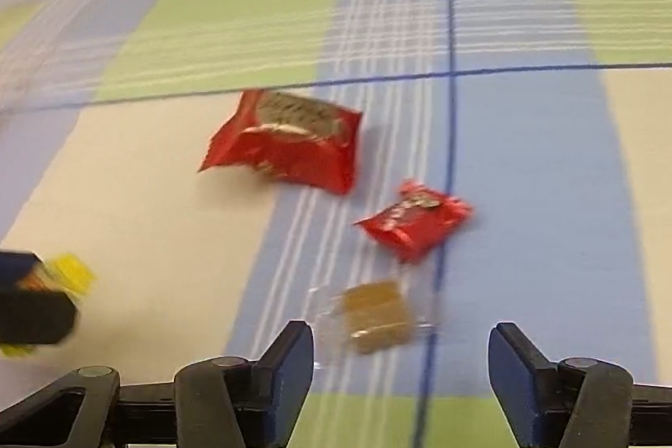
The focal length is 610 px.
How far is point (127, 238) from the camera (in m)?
0.251
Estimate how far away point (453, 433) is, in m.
0.175
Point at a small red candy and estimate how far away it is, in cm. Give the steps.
Position in the image: (421, 217)
Endpoints: (384, 245), (442, 194)
Span in pixels = sqrt((442 - 384)**2 + (245 - 194)**2) = 77 px
Real span ~ 2.9 cm
Distance from the camera = focal length * real span / span in pixels = 610 * 2.9 / 77 = 23.0 cm
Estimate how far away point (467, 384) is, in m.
0.186
